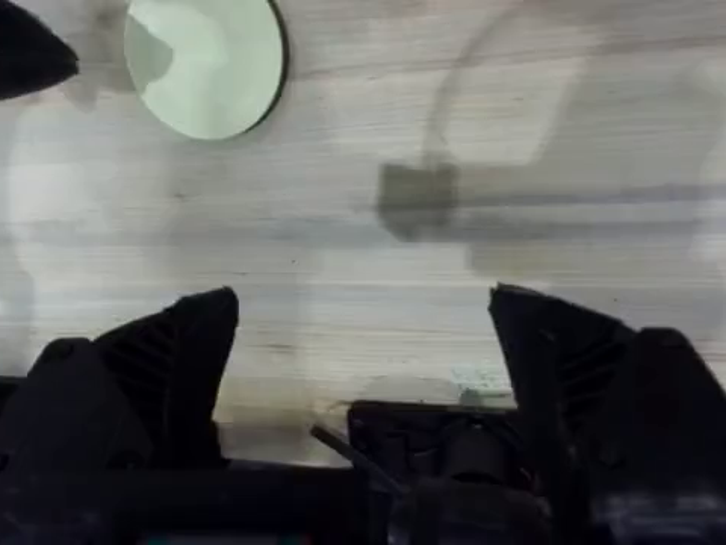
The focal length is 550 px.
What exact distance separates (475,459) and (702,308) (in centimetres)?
17.6

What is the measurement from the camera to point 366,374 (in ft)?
1.413

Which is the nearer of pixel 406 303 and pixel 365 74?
pixel 365 74

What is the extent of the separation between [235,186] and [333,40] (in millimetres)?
125

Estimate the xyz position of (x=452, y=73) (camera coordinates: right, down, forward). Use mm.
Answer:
(56, -124, 342)

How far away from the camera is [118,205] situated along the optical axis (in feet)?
1.415

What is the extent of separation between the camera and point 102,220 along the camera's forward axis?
1.444ft

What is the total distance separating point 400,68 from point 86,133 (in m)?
0.244

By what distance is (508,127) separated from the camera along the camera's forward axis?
0.345m

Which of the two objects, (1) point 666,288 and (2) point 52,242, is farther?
(2) point 52,242

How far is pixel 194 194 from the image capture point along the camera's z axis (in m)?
0.413

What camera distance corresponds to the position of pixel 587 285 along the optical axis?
0.367 m

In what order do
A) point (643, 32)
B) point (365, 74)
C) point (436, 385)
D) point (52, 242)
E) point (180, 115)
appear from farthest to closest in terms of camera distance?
point (52, 242), point (436, 385), point (180, 115), point (365, 74), point (643, 32)

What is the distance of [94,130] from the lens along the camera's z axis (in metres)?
0.415

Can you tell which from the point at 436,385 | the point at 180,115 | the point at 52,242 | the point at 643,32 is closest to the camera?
the point at 643,32

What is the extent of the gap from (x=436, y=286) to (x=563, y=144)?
12.5cm

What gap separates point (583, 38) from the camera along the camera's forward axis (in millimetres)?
319

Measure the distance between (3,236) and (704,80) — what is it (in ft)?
1.736

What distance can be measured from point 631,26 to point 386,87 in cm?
14.5

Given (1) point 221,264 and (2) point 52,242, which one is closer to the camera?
(1) point 221,264

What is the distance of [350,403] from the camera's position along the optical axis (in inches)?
17.46

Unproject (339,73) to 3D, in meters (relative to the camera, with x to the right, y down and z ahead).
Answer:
(-0.015, -0.130, 0.358)

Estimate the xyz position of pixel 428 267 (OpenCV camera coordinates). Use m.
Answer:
(0.046, -0.004, 0.389)
